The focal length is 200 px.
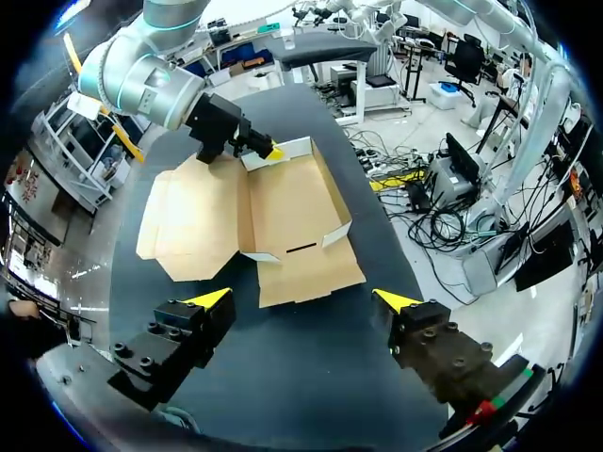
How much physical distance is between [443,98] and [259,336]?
102.82 inches

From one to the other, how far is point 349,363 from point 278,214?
0.832 feet

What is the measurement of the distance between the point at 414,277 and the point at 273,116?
516mm

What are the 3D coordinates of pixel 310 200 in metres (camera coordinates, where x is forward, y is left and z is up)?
(0.332, -0.012, 0.035)

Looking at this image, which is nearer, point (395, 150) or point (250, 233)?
point (250, 233)

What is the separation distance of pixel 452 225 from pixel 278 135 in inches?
40.51

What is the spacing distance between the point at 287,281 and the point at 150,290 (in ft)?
0.99

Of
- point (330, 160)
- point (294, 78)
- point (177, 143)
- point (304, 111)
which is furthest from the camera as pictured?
point (294, 78)

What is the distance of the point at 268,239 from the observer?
307mm

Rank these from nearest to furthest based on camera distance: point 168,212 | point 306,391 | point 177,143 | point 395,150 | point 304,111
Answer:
point 306,391, point 168,212, point 304,111, point 177,143, point 395,150

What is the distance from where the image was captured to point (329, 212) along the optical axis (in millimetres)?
316

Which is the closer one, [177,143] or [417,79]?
[177,143]

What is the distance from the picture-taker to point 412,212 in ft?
3.28

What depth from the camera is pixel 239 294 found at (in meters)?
0.28

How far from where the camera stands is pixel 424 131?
1.50 m

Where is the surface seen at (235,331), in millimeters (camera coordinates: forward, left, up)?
(252, 102, -166)

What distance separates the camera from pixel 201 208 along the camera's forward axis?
0.29 metres

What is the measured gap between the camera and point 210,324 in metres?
0.08

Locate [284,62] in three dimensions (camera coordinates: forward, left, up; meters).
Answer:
(0.955, 0.119, 0.994)

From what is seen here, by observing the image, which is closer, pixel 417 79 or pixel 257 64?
pixel 417 79

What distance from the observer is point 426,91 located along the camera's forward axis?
190.1 cm

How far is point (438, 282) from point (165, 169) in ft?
4.05

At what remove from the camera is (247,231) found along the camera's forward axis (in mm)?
299
